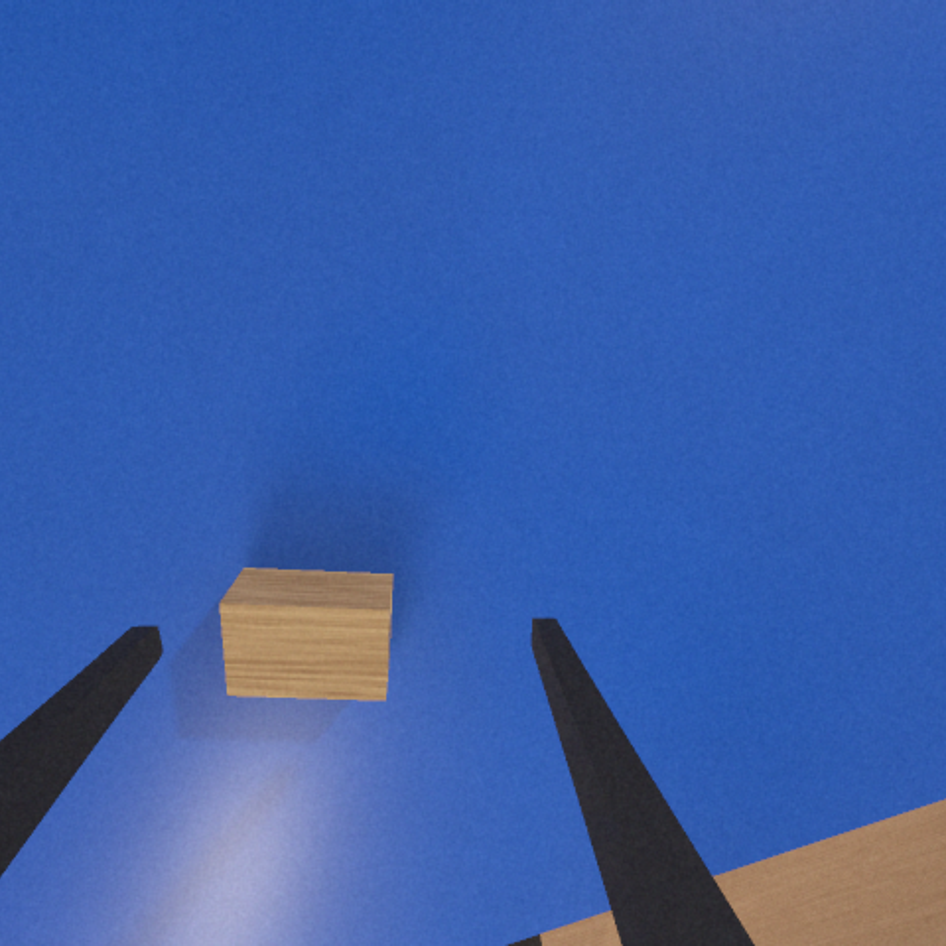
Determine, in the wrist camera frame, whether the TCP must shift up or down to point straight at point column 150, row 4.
up
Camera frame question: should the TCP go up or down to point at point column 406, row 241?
up
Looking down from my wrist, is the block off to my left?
yes
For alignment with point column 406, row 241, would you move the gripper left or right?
right
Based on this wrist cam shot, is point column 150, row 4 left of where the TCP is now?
yes
